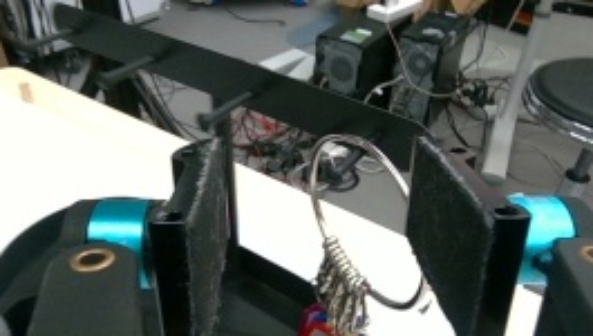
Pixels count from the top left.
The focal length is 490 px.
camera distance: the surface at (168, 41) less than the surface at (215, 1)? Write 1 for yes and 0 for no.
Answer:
1
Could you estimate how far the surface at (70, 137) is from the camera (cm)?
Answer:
53.2 cm
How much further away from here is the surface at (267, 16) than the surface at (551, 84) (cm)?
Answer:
174.4 cm
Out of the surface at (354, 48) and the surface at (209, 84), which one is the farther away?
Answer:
the surface at (354, 48)
